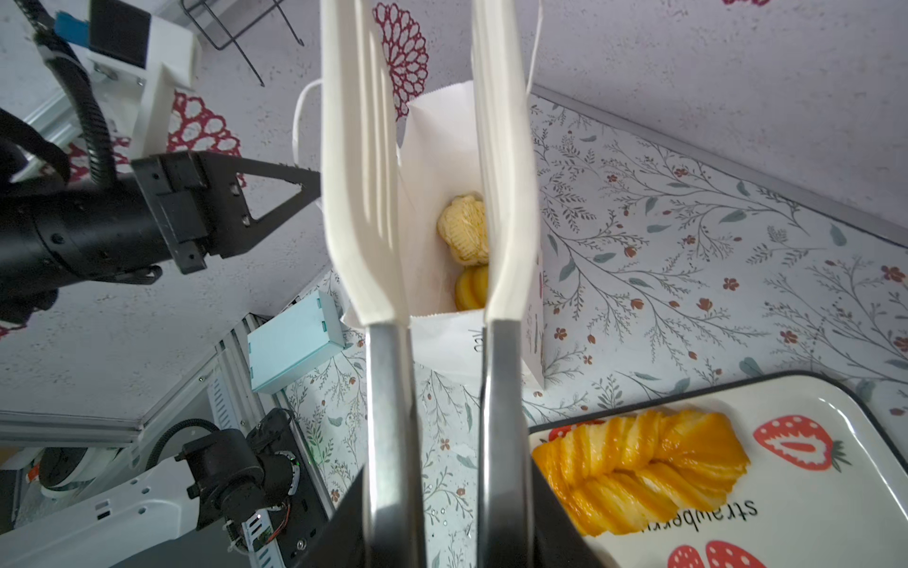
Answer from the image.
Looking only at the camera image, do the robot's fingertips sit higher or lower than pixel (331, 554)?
higher
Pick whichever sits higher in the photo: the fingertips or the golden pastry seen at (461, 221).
the golden pastry seen at (461, 221)
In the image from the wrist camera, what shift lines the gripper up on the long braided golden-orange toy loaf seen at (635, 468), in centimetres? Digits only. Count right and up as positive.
[19.4, -22.7]
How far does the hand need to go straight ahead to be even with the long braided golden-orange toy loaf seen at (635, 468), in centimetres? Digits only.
14.6
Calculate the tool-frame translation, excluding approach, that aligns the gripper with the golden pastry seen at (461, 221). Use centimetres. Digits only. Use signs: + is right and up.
[1.7, -2.6]
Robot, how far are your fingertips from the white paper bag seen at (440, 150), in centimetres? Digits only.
30.5
